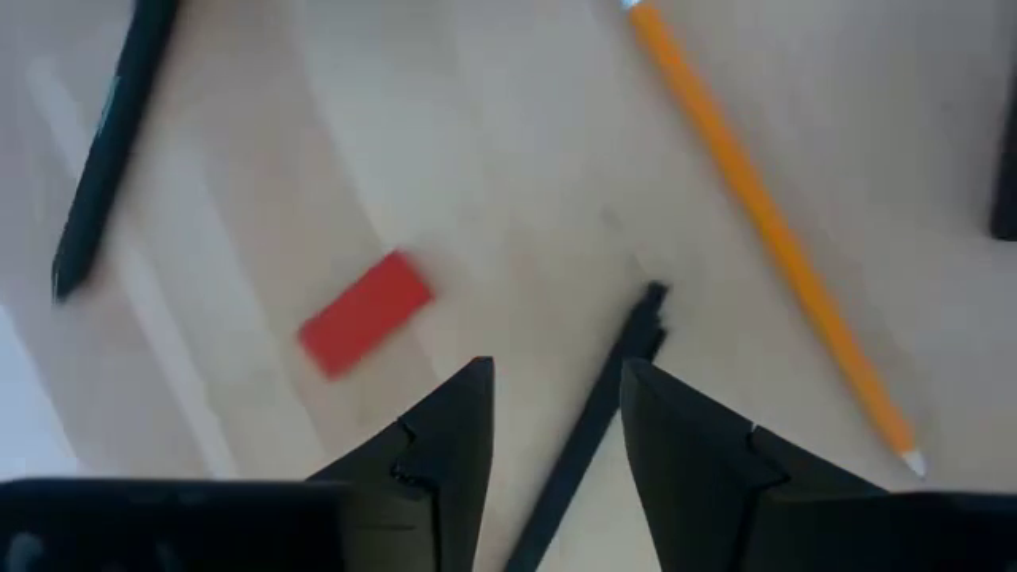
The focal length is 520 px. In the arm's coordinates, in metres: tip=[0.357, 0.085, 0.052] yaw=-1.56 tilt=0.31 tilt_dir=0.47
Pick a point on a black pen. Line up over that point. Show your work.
Black pen: pixel (591, 417)
Going straight down, the gripper lands at: (570, 338)
Error right in the image ≈ 0.008 m
Error up in the image ≈ -0.025 m
Image right, in the arm's axes = (cos(yaw), sin(yaw)) = (cos(-1.56), sin(-1.56)) = (0.011, -1.000)
Image up, in the arm's axes = (-sin(yaw), cos(yaw)) = (1.000, 0.011)
Move = error right × image right + error up × image up = 0.008 × (0.011, -1.000) + (-0.025) × (1.000, 0.011) = (-0.025, -0.008) m
Goal = tip + move = (0.357, 0.085) + (-0.025, -0.008) = (0.332, 0.077) m
Length of the move = √((-0.025)² + (-0.008)²) = 0.026 m
Lined up before the move (within 0.02 m)? 0.026 ≥ 0.02, so no
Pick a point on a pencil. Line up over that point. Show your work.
Pencil: pixel (768, 228)
Going straight down, the gripper lands at: (570, 338)
Error right in the image ≈ 0.059 m
Error up in the image ≈ 0.035 m
Image right, in the arm's axes = (cos(yaw), sin(yaw)) = (cos(-1.56), sin(-1.56)) = (0.011, -1.000)
Image up, in the arm's axes = (-sin(yaw), cos(yaw)) = (1.000, 0.011)
Move = error right × image right + error up × image up = 0.059 × (0.011, -1.000) + 0.035 × (1.000, 0.011) = (0.036, -0.059) m
Goal = tip + move = (0.357, 0.085) + (0.036, -0.059) = (0.393, 0.026) m
Length of the move = √(0.036² + (-0.059)²) = 0.069 m
Lined up before the move (within 0.02 m)? 0.069 ≥ 0.02, so no
